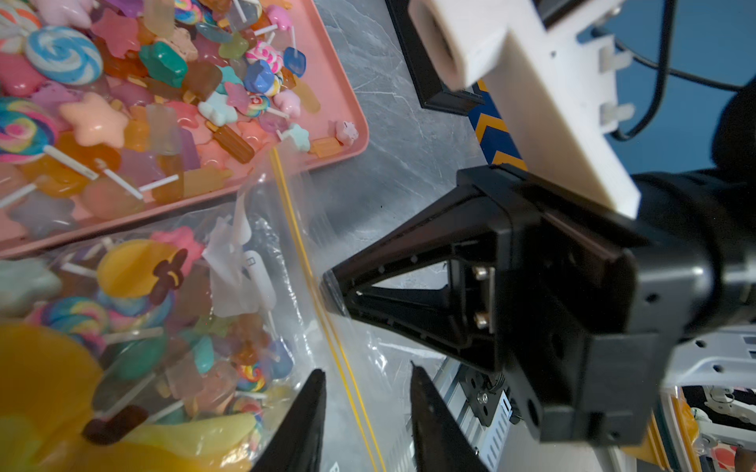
From the fingertips, the distance to the ziploc bag at x=171, y=338 comes to 4 inches.
The gap from the gripper tips to the pink tray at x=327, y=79 is around 11 inches.
